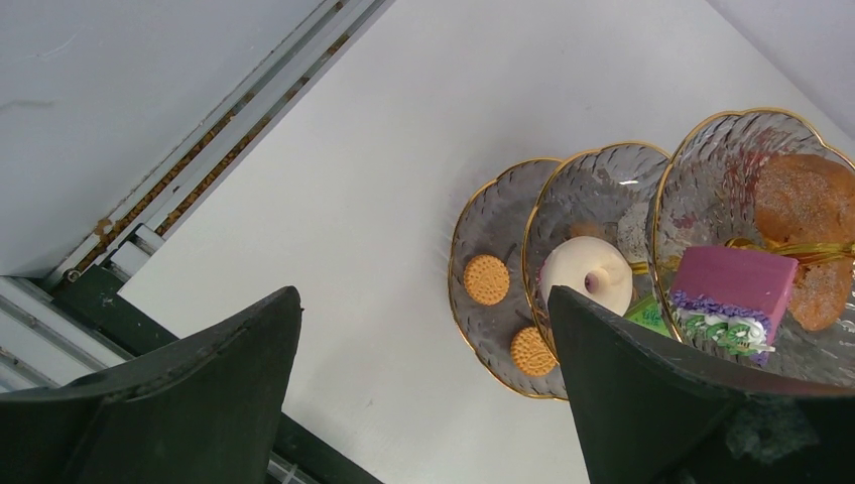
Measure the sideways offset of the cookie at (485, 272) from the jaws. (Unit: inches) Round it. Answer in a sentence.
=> Relative to the jaws, the side-to-side position of the cookie at (485, 272) is 2 in right.
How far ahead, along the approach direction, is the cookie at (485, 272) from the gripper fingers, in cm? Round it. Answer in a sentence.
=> The approach depth from the fingertips to the cookie at (485, 272) is about 17 cm.
